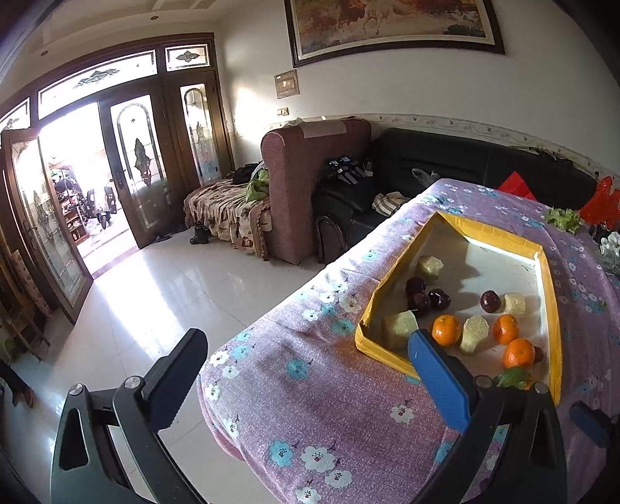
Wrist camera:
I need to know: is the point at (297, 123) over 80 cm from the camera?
yes

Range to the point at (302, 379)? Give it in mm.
202 mm

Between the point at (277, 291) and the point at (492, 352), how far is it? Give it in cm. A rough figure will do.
136 cm

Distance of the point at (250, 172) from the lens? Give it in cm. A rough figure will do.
226 cm

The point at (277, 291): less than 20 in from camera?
no

